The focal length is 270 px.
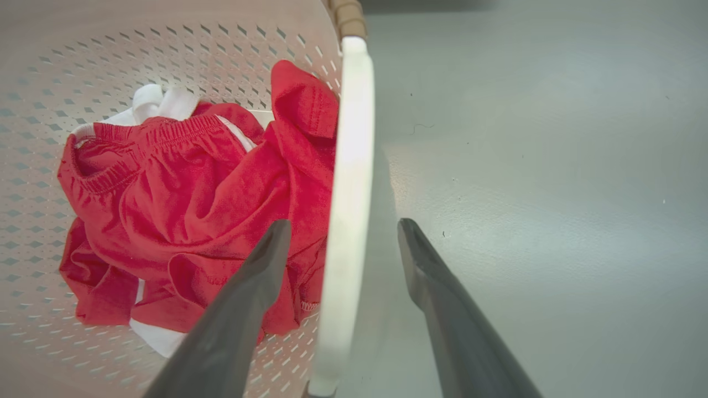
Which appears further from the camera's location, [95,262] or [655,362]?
[95,262]

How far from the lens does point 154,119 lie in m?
0.20

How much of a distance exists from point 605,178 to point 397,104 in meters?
0.17

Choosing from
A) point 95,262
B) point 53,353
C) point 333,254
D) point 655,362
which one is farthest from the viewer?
point 95,262

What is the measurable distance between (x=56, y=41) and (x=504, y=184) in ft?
1.12

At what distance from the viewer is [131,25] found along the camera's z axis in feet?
0.54

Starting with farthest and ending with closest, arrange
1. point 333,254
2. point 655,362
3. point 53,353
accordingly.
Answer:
point 655,362 > point 53,353 > point 333,254

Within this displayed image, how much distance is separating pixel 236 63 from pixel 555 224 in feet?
0.85

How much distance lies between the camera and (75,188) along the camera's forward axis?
0.688 ft

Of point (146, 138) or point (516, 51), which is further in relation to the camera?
point (516, 51)

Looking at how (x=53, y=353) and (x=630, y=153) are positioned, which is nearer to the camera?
(x=53, y=353)

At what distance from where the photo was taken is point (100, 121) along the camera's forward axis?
0.768ft

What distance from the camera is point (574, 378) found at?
196 mm

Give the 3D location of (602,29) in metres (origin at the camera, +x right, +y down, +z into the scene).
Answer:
(0.200, -0.156, 0.208)

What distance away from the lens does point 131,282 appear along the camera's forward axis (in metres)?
0.22

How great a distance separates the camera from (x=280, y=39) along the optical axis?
152 mm

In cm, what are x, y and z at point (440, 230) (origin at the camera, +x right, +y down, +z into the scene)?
(7.0, 0.8, 22.2)

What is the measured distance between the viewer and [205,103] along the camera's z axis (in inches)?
8.77

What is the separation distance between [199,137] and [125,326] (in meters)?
0.16

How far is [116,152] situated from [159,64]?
0.282 ft

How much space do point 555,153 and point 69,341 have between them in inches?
15.02

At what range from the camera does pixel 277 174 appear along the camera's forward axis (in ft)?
0.65

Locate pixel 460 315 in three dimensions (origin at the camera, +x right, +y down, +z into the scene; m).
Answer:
(0.027, 0.024, 0.070)
